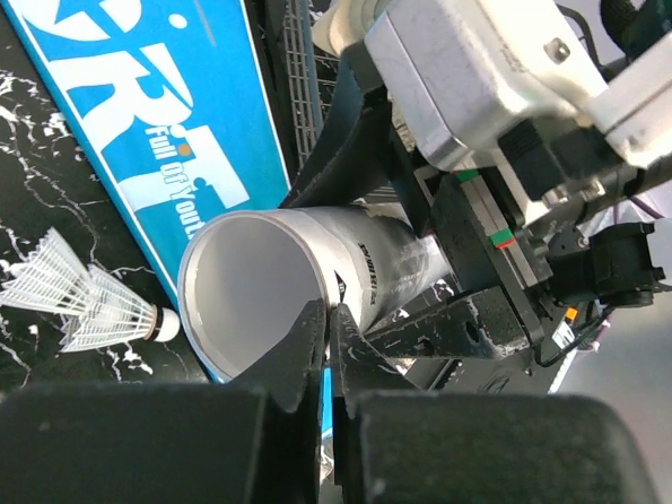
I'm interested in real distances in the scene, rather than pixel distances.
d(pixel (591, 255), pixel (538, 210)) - 41.6 centimetres
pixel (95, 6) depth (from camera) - 39.2 centimetres
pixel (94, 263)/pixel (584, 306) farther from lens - Pixel (584, 306)
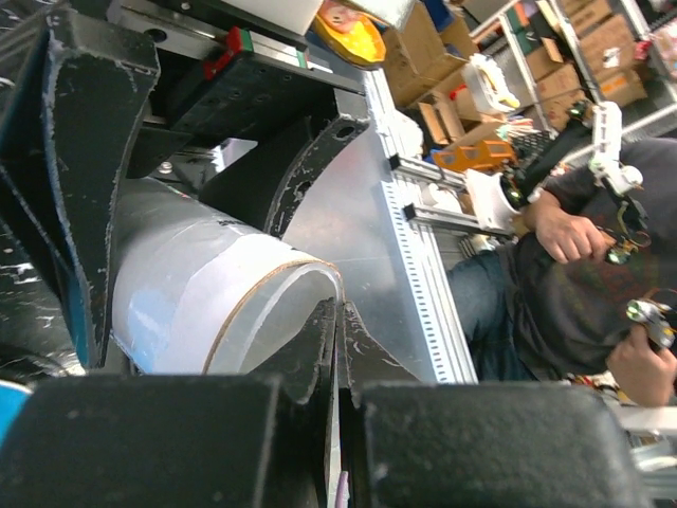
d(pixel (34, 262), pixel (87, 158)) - 6.7 centimetres
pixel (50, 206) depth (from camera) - 13.6 centimetres
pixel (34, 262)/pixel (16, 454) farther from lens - Pixel (34, 262)
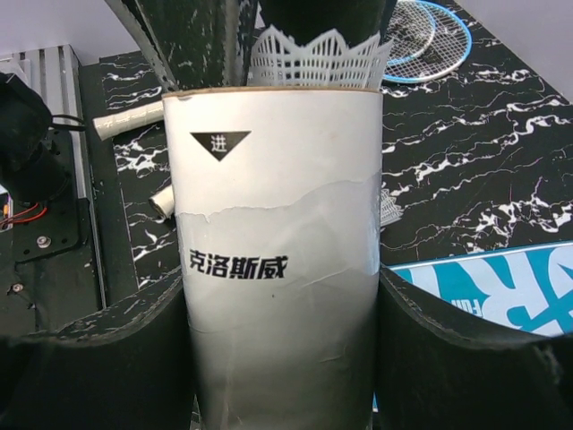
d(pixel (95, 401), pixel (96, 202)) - 45.4 centimetres
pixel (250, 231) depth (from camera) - 7.8 centimetres
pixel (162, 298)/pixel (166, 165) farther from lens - Pixel (166, 165)
